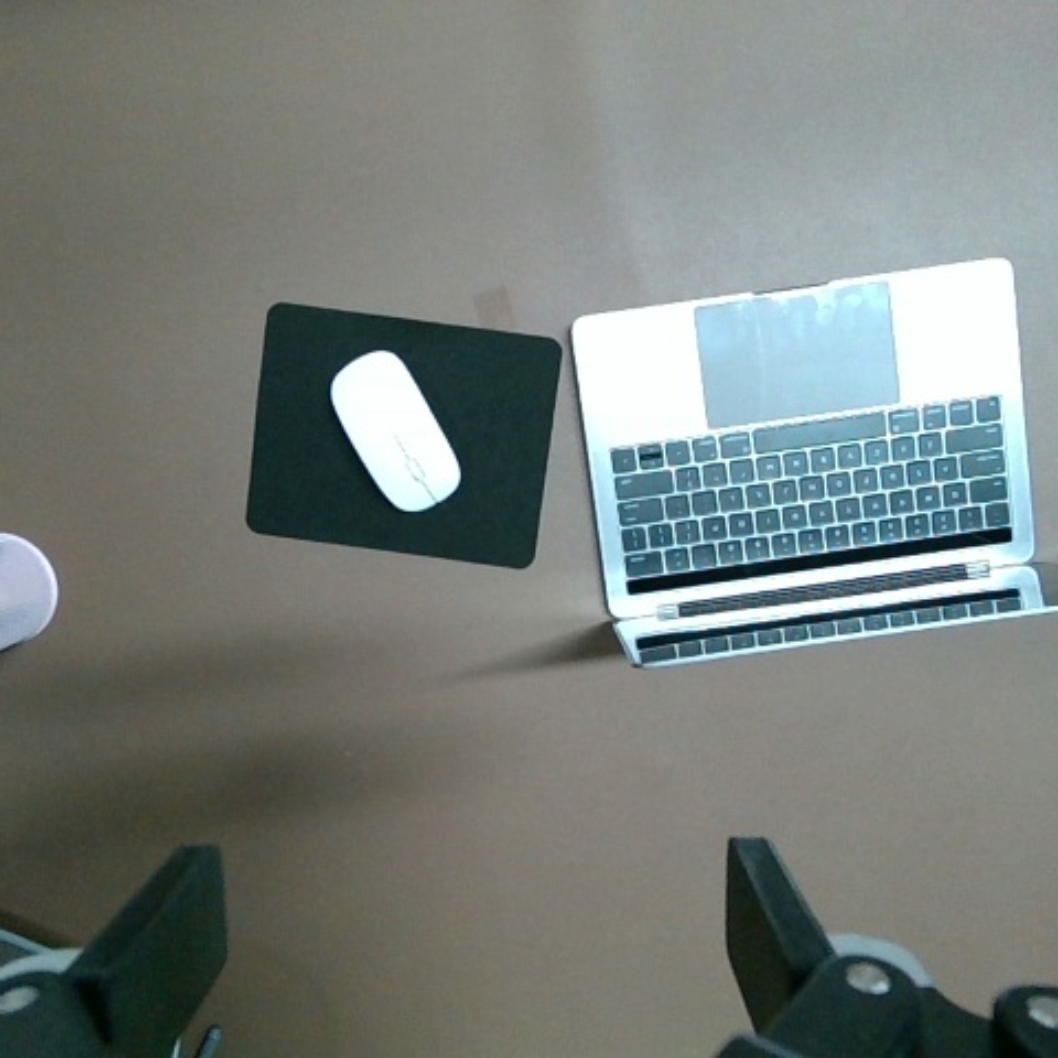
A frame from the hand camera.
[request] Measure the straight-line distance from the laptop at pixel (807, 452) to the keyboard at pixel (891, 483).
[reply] About 0.063 m
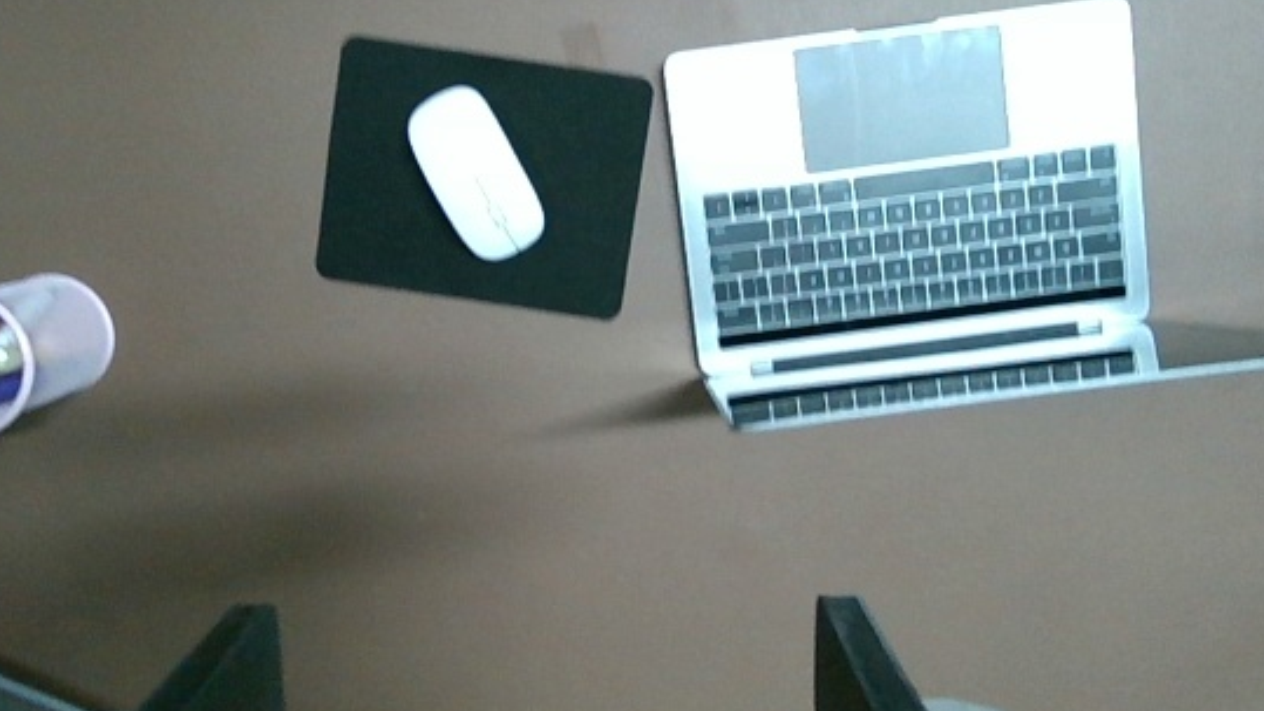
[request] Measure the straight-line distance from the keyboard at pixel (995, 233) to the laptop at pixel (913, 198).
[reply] About 0.059 m
